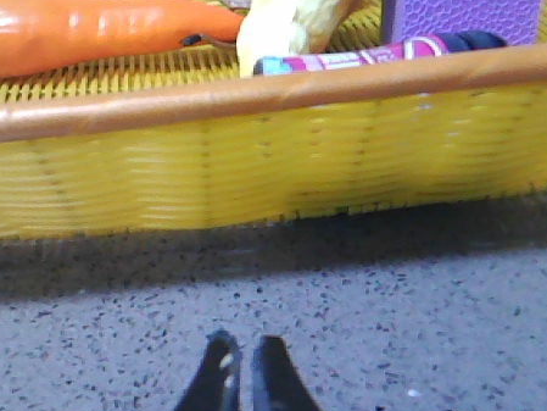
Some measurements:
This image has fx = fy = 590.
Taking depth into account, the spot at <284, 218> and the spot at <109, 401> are 80 mm apart.
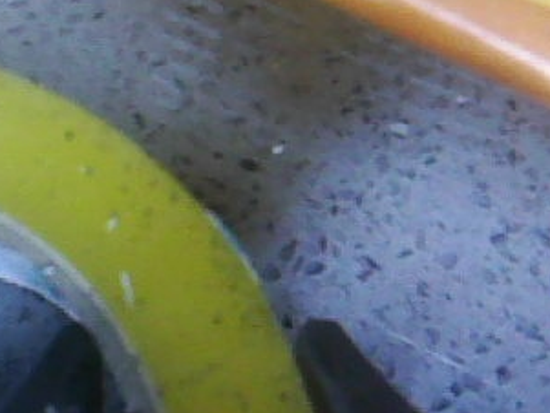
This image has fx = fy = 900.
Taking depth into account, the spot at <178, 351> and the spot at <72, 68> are 68 mm apart.
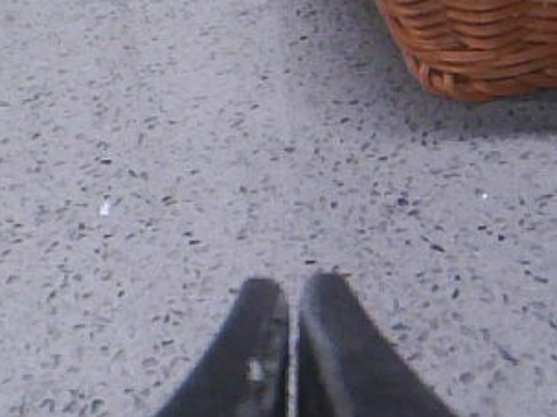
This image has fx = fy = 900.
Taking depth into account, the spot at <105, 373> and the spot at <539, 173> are 107 mm apart.
